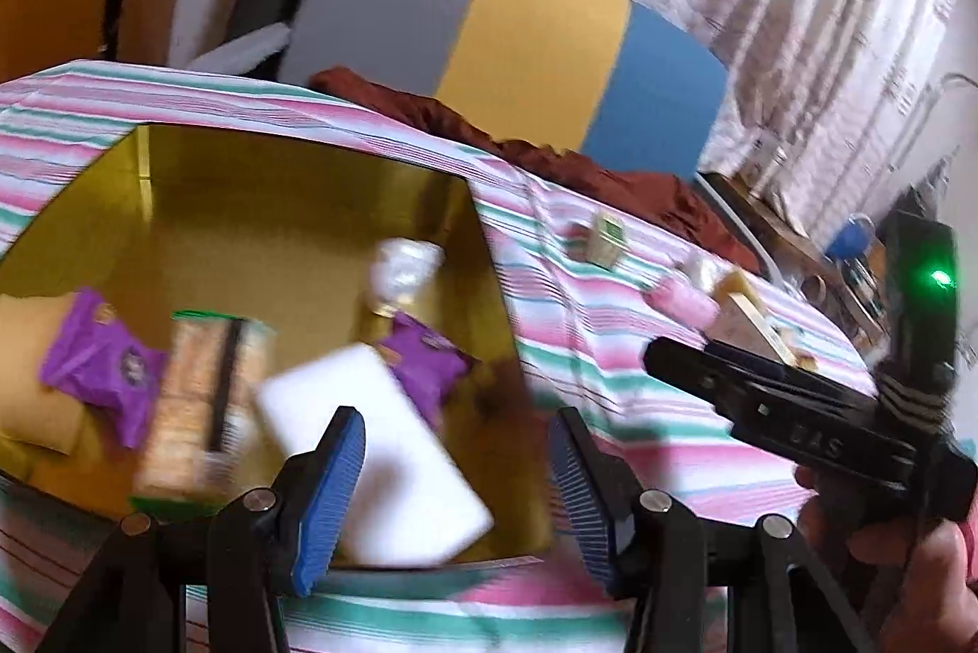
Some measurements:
The plastic-wrapped white ball near (406,261) measures three centimetres across.
From the camera's viewpoint, the closer of the gold tin near (296,173) and the plastic-wrapped white ball near (406,261) is the plastic-wrapped white ball.
The estimated depth of the cracker pack near (204,393) from the camera is sixteen centimetres.
